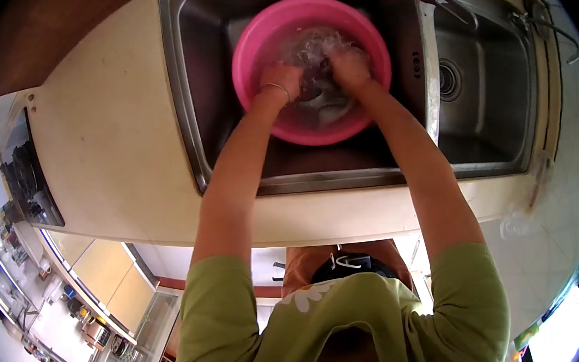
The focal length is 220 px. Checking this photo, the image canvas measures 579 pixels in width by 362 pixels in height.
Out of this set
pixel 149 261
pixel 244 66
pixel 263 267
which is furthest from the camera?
pixel 149 261

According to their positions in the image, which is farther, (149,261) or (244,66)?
(149,261)

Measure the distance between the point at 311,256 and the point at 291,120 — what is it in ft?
1.146

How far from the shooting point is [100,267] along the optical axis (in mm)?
1055

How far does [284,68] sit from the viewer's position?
0.348 meters

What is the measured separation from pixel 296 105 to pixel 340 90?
0.094 m

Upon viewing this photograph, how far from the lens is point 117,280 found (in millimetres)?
1174

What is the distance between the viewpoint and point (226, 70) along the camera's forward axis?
1.296 feet

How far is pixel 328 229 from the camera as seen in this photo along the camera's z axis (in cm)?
34.0

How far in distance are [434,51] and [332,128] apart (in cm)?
24.5

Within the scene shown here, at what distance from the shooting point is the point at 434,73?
0.247 meters

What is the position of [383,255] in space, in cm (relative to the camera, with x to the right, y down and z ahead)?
(25.6, 20.0, 52.6)

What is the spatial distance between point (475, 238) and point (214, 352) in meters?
0.274

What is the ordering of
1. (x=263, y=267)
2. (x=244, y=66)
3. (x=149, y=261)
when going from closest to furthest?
(x=244, y=66) < (x=263, y=267) < (x=149, y=261)

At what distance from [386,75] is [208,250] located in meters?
0.406

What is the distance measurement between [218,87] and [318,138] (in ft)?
0.738

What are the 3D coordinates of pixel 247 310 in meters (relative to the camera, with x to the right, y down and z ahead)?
(-0.040, 0.126, 0.183)

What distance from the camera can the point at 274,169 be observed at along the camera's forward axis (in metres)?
0.414

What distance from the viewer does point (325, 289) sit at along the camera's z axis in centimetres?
24.7

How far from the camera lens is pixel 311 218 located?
33.5 centimetres

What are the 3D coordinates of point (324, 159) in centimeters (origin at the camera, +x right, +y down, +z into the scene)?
(7.0, -4.3, 42.9)
